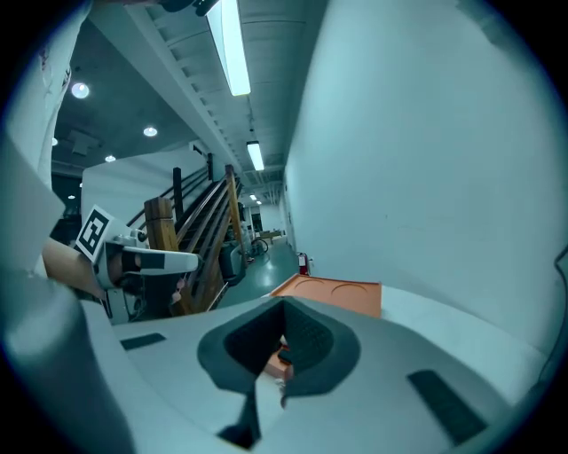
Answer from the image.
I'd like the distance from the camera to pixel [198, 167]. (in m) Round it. About 3.70m from the camera.
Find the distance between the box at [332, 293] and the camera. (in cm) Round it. Estimated at 29cm.
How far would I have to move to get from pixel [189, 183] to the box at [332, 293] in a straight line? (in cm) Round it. The distance is about 404cm.
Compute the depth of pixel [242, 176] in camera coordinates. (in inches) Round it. It's roughly 135in from the lens.
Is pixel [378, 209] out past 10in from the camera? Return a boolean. True
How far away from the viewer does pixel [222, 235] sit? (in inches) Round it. The depth is 85in.
